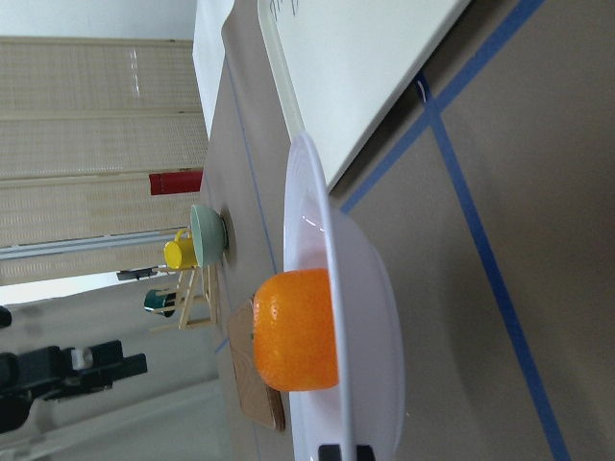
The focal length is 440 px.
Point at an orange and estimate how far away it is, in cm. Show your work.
Position in the image: (295, 359)
Edges: (288, 272), (298, 390)
Span in pixels = √((298 − 288)² + (390 − 272)²) = 118 px
Physical span ≈ 5.3 cm
Depth = focal length × physical span / span in pixels = 440 × 5.3 / 118 = 19.8 cm
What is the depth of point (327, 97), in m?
0.387
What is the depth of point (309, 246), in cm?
25.8
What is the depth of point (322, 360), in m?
0.190
